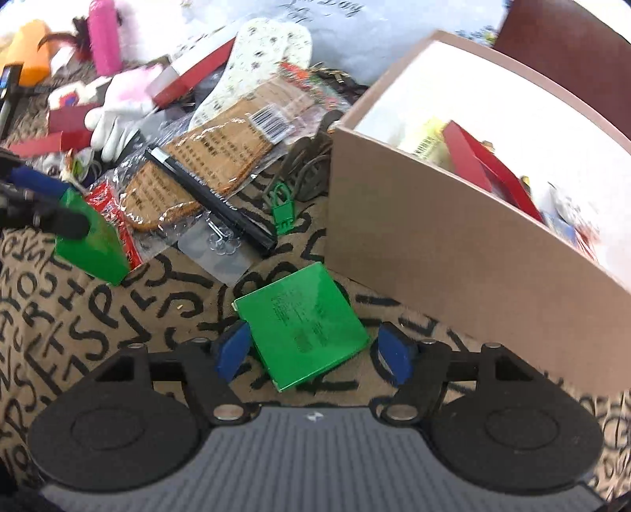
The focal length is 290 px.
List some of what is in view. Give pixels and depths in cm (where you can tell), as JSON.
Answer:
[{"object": "red box", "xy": [489, 169]}, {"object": "brown cardboard box", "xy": [434, 252], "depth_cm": 13.7}]

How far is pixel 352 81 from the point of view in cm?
29.0

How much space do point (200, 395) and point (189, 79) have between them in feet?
0.973

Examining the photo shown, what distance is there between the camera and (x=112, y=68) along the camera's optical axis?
1.306 feet

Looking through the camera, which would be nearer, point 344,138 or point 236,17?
point 344,138

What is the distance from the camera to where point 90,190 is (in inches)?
8.28

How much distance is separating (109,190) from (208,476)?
260mm

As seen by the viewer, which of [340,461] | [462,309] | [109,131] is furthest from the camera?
[109,131]

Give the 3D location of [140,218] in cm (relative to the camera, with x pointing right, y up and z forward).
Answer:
(-14.1, 3.3, 19.9)

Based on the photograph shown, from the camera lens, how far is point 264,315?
160mm

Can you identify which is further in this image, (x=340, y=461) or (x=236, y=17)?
(x=236, y=17)

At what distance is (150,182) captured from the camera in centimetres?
20.8

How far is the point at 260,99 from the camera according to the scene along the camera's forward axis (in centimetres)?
24.8

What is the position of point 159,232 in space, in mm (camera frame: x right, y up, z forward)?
(-127, 23, 207)

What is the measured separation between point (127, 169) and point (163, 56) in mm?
338

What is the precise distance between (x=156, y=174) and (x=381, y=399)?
0.785 ft

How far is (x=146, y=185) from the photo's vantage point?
207 millimetres

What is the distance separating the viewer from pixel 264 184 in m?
0.234
